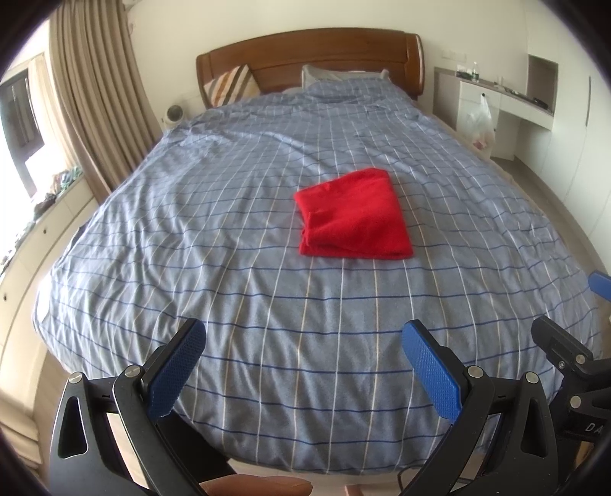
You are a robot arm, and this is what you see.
**Of the spot at pixel [286, 454] and the spot at pixel [187, 301], which one is farther from the camera?**
spot at pixel [187, 301]

**What's the range from the camera to the spot at pixel [282, 271]? Report lengths in centimeters.**
36.7

**What's the distance from my viewpoint to the spot at pixel [464, 326]? Report lengths in centimeters.**
25.7

**Work out how far the spot at pixel [342, 432] is from the camera's viewpoint. Report lengths in centimeters.**
22.8

**I need the actual distance from the spot at pixel [286, 454] to the spot at pixel [464, 326], not the on-screen one. Report lengths in centimeters.**
29.3

